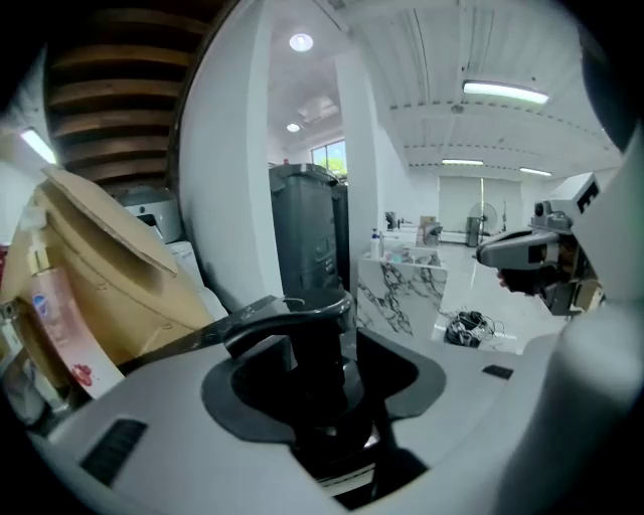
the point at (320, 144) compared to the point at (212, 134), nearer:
point at (212, 134)
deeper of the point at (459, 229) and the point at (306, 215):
point at (459, 229)
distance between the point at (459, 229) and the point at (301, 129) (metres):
6.53
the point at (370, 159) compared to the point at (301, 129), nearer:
point at (370, 159)
